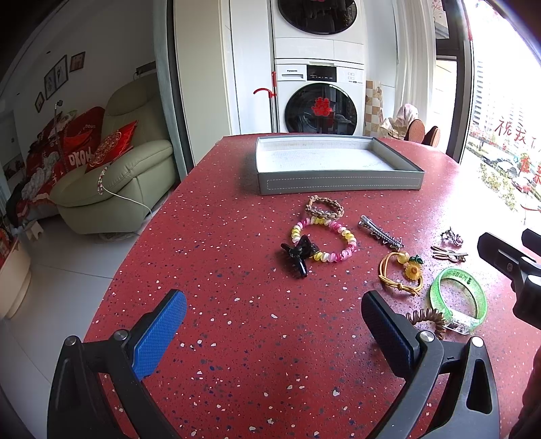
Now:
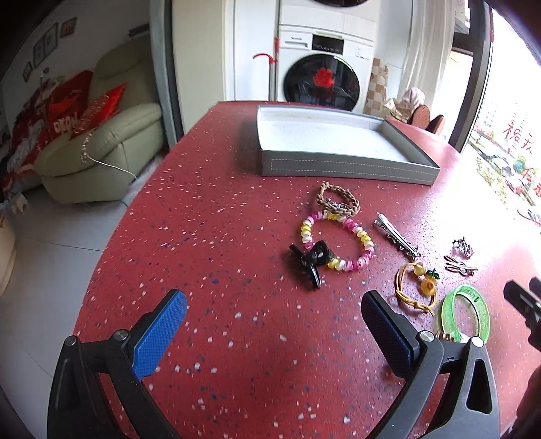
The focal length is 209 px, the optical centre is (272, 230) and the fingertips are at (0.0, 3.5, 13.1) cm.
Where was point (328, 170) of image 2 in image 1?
[317, 185]
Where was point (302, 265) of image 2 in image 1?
[291, 259]
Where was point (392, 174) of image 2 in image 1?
[378, 183]
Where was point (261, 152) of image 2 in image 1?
[258, 175]
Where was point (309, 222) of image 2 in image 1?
[298, 226]
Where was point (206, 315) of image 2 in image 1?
[210, 301]
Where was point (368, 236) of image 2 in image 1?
[352, 234]
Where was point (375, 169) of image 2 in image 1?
[361, 179]
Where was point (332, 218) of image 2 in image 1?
[319, 222]
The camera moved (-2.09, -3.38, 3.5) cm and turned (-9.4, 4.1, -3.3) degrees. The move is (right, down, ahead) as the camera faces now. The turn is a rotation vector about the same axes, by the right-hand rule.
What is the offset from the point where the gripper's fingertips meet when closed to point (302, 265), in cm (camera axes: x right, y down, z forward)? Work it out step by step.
Match in image 1: (291, 259)
Lens distortion: small
Corrected for the turn = (291, 259) rotated by (9.4, -4.1, 3.3) degrees = (275, 225)
Shift in y = 225 − 265 = -40 px
Pixels from centre = 225 − 230 = -5 px
Depth = (focal length × move down − pixels from centre × move ahead) ÷ shift = (209 × (-3.38) − (-5) × 3.5) ÷ (-40) = (-706.42 − (-17.5)) ÷ (-40) = -688.92 ÷ (-40) = 17.2 cm
Right of the camera = (x − centre x) × depth ÷ focal length = (302 − 272) × 17.2 ÷ 209 = 2.5 cm
Down from the camera = (y − centre y) × depth ÷ focal length = (265 − 230) × 17.2 ÷ 209 = 2.9 cm
Offset = (right, down, depth) − fingertips = (2.5, 2.9, 17.2) − (0.0, 3.5, 13.1) = (2.5, -0.6, 4.1) cm
Between the fingers? no
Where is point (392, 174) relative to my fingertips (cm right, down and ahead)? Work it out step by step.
Match in image 1: (378, 183)
Lens distortion: too large to triangulate
Depth by eye ≈ 25.7 cm
Right of the camera ≈ 17.1 cm
Down from the camera ≈ -8.1 cm
Offset = (right, down, depth) − fingertips = (17.1, -8.1, 25.7) − (0.0, 3.5, 13.1) = (17.1, -11.6, 12.6) cm
Between the fingers? no
